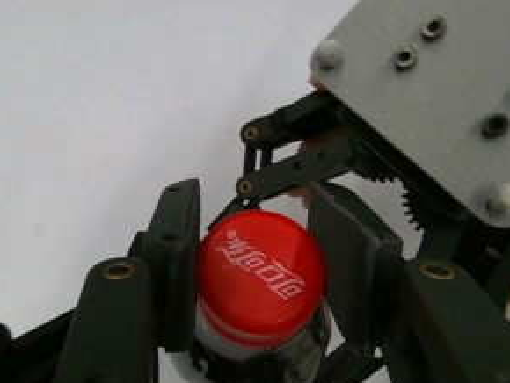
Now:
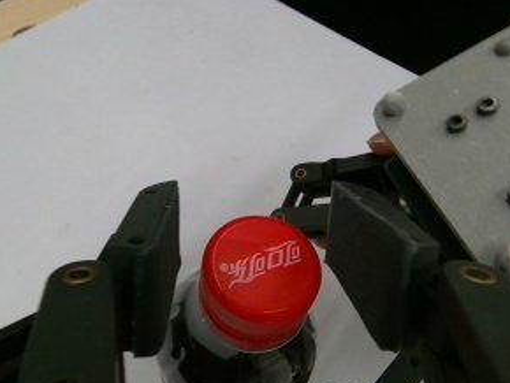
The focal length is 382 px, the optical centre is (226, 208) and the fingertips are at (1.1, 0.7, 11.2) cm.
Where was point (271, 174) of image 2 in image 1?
[229, 117]
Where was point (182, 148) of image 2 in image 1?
[131, 115]
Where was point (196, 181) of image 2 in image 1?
[156, 147]
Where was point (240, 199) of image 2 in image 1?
[204, 151]
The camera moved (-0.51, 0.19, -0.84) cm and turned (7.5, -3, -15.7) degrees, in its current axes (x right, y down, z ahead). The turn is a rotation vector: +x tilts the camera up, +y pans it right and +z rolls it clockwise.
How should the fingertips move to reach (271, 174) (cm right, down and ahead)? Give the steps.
Match in image 1: (229, 117)
Lens distortion: small
Without the rotation = (229, 117) rotated by (-7.5, 3, 15.7) degrees = (266, 175)
Parallax in x = 266 − 271 = -5 px, too small to triangulate
Depth ≈ 33.8 cm
Right of the camera = (x − centre x) × depth ÷ focal length = (271 − 226) × 33.8 ÷ 382 = 4.0 cm
Down from the camera = (y − centre y) × depth ÷ focal length = (174 − 208) × 33.8 ÷ 382 = -3.0 cm
Offset = (right, down, depth) − fingertips = (4.0, -3.0, 33.8) − (1.1, 0.7, 11.2) = (2.9, -3.7, 22.6) cm
Between the fingers? no
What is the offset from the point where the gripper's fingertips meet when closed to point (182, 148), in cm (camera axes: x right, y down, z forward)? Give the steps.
Match in image 1: (131, 115)
Lens distortion: small
Without the rotation = (131, 115) rotated by (-7.5, 3, 15.7) degrees = (175, 148)
Parallax in x = 175 − 182 = -7 px, too small to triangulate
Depth ≈ 34.0 cm
Right of the camera = (x − centre x) × depth ÷ focal length = (182 − 226) × 34.0 ÷ 382 = -3.9 cm
Down from the camera = (y − centre y) × depth ÷ focal length = (148 − 208) × 34.0 ÷ 382 = -5.3 cm
Offset = (right, down, depth) − fingertips = (-3.9, -5.3, 34.0) − (1.1, 0.7, 11.2) = (-5.0, -6.0, 22.8) cm
Between the fingers? no
